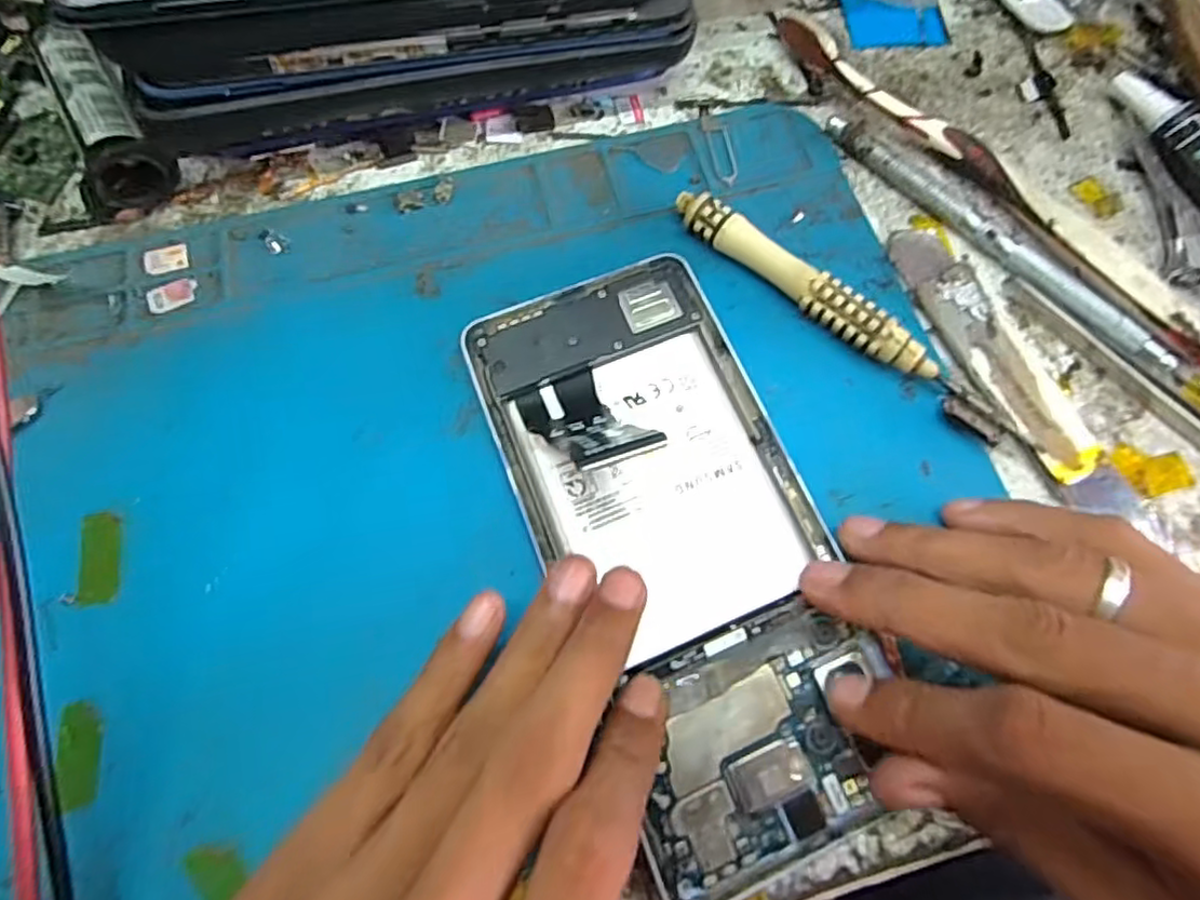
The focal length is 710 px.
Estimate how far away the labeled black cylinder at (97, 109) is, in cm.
22.9
